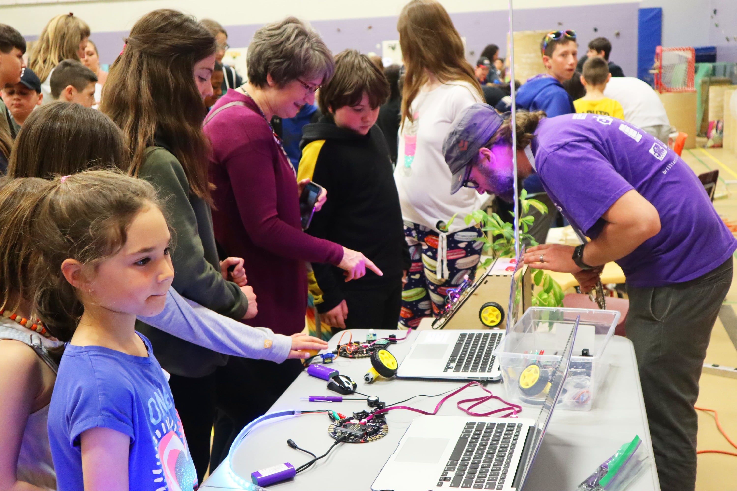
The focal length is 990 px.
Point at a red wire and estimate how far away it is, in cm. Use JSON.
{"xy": [458, 404], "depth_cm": 196.6}
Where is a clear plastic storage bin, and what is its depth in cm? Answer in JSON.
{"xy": [547, 349], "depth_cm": 207.4}
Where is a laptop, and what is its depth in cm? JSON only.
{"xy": [460, 349], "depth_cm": 220.5}
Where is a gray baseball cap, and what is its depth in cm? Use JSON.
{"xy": [469, 140], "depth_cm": 226.9}
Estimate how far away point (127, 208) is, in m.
1.583
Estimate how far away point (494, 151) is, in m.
2.269
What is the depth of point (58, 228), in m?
1.558
